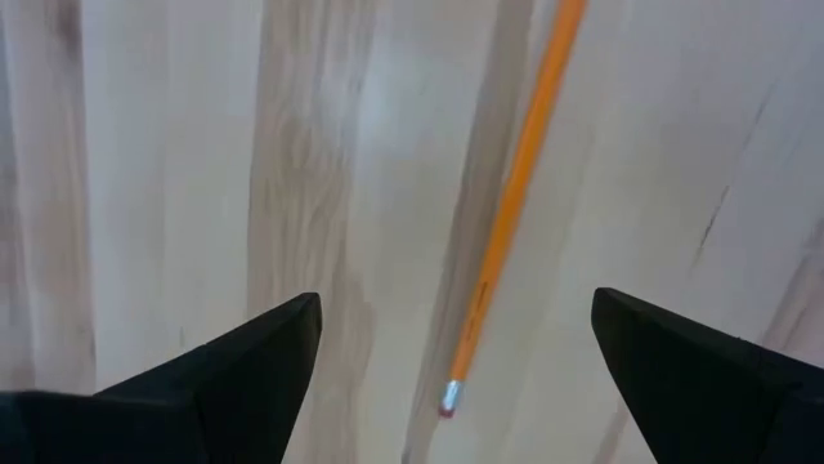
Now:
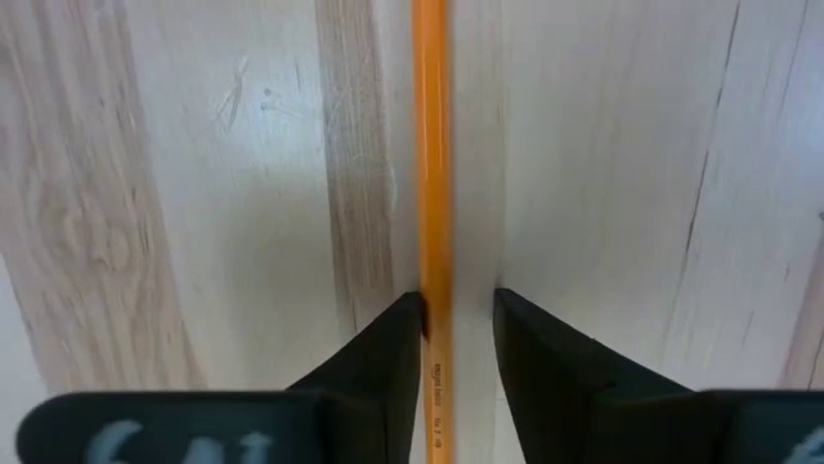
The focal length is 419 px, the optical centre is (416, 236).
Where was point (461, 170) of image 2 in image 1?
[559, 163]
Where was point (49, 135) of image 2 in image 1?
[304, 86]
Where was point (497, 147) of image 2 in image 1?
[587, 153]
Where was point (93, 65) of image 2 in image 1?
[346, 49]
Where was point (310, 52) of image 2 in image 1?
[483, 68]
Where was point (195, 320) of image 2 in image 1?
[354, 224]
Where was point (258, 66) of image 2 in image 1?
[447, 70]
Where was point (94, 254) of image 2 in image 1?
[305, 165]
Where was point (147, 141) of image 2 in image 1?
[363, 102]
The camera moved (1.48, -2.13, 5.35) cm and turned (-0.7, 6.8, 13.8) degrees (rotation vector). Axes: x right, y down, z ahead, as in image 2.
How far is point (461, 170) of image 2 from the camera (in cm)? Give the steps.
Same point in image 1: (559, 163)
Lens distortion: small
Without the rotation = (559, 163) rotated by (0.7, -6.8, -13.8) degrees = (485, 135)
Parallax in y = 135 - 170 = -35 px
Pixels from centre = 135 - 236 = -101 px
Depth = (focal length · move down - pixels from centre · move ahead) / parallax = (419 · (-2.13) - (-101) · 5.35) / (-35) = (-892.47 - (-540.35)) / (-35) = -352.12 / (-35) = 10.1 cm
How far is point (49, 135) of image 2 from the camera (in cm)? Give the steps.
Same point in image 1: (304, 86)
Lens distortion: small
Without the rotation = (304, 86) rotated by (0.7, -6.8, -13.8) degrees = (213, 112)
Parallax in x = 213 - 49 = 164 px
Pixels from centre = 213 - 416 = -203 px
Depth = (focal length · move right - pixels from centre · move ahead) / parallax = (419 · 1.48 - (-203) · 5.35) / 164 = (620.12 - (-1086.05)) / 164 = 1706.17 / 164 = 10.4 cm
